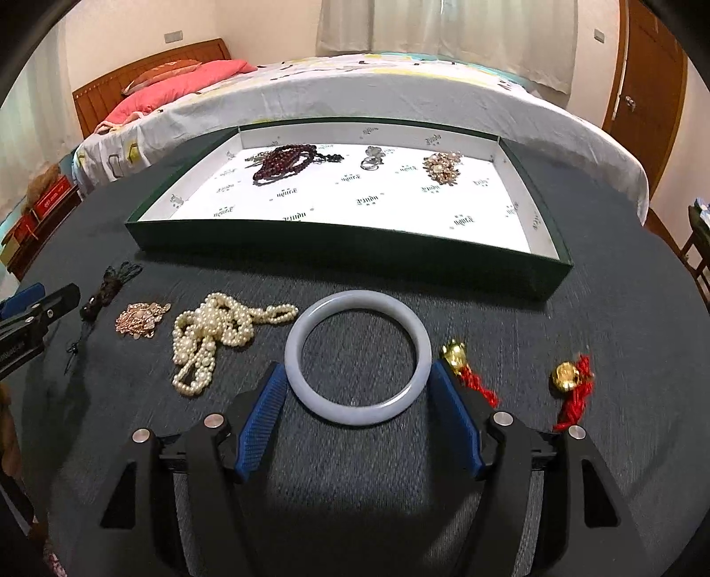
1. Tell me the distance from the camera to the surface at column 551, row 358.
122 millimeters from the camera.
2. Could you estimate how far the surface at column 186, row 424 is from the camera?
Depth: 106 millimeters.
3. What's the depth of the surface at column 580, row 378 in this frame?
Around 104 millimeters.
